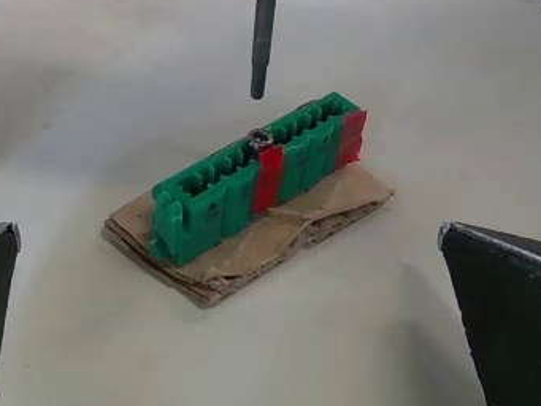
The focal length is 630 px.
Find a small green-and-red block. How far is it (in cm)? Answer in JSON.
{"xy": [208, 202], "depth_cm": 10.6}
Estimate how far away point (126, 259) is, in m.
0.115
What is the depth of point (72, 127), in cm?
14.1
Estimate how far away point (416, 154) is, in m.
0.137
